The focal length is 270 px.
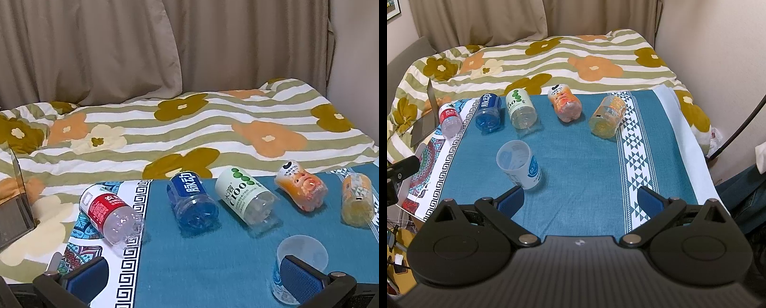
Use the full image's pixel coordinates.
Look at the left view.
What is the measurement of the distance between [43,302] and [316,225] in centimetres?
41.3

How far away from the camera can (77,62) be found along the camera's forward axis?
1452mm

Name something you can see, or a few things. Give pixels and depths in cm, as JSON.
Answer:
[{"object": "bed", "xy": [199, 129], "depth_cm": 102.3}, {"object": "cup", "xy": [307, 246], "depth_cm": 28.1}, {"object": "half-open laptop", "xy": [8, 218], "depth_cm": 72.0}, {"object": "tabletop", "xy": [199, 290], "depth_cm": 31.6}]

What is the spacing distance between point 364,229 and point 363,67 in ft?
3.482

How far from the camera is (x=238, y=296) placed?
0.302m

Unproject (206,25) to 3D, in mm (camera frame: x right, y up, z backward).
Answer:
(91, 727, -1378)

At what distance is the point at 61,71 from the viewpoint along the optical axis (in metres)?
1.441

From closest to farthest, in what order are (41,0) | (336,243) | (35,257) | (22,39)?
(336,243)
(35,257)
(41,0)
(22,39)

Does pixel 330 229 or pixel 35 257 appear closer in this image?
pixel 330 229

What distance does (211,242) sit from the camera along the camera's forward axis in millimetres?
384

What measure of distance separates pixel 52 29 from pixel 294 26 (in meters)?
1.391

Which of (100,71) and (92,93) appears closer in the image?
(100,71)

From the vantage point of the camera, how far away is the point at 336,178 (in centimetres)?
48.7

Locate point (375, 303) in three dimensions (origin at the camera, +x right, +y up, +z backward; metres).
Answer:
(0.061, -0.045, -0.061)

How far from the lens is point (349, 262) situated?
32.0cm

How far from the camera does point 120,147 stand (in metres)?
1.042

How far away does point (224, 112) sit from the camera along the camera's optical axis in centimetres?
110.0

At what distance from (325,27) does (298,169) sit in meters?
1.256
